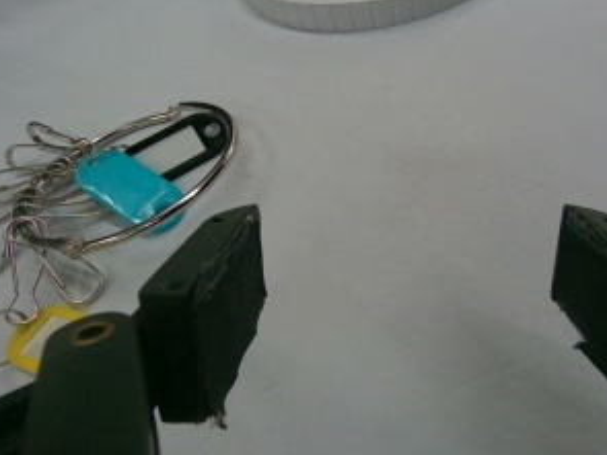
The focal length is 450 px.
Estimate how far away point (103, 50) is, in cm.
25.9
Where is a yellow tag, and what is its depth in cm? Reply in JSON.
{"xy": [29, 336], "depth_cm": 15.0}
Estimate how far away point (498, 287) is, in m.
0.139
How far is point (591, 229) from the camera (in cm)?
8.4
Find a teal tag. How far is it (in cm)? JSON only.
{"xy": [132, 192], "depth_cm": 17.2}
